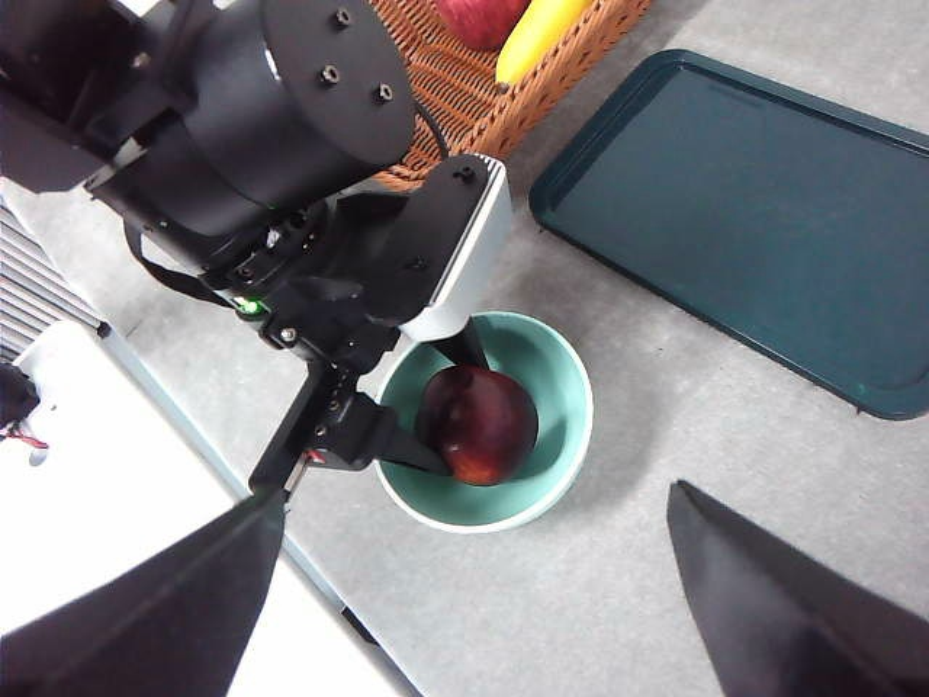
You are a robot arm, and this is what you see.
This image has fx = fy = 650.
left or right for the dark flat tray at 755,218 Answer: right
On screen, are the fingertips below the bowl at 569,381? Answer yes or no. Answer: yes
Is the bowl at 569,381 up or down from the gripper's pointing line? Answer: down
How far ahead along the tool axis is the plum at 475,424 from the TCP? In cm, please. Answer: approx. 18.2cm
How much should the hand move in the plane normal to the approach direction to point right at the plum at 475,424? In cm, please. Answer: left by 0.1cm, down by 8.1cm
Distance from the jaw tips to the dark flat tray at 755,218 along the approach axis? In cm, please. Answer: approx. 29.0cm
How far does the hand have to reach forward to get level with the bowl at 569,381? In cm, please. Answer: approx. 21.7cm
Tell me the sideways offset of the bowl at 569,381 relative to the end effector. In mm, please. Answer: right by 50mm
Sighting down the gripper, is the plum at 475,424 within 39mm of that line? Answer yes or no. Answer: no
